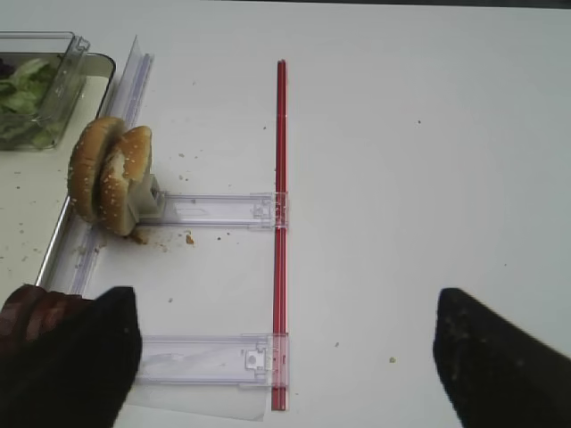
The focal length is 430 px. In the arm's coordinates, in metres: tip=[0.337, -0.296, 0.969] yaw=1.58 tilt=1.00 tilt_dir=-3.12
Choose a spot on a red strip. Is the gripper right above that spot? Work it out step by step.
Red strip: at (278, 392)
Spot straight below the gripper: below the picture
Offset right in the picture ~ -0.009 m
Offset up in the picture ~ 0.029 m
Picture right, in the arm's axes = (cos(yaw), sin(yaw)) = (cos(1.58), sin(1.58)) = (-0.009, 1.000)
Picture up, in the arm's axes = (-sin(yaw), cos(yaw)) = (-1.000, -0.009)
Move = offset right * picture right + offset up * picture up = -0.009 * (-0.009, 1.000) + 0.029 * (-1.000, -0.009) = (-0.029, -0.009) m
New position = tip + move = (0.337, -0.296) + (-0.029, -0.009) = (0.308, -0.305) m
Length of the move = sqrt((-0.029)**2 + (-0.009)**2) = 0.030 m
Lined up (within 0.02 m)? 0.030 >= 0.02, so no
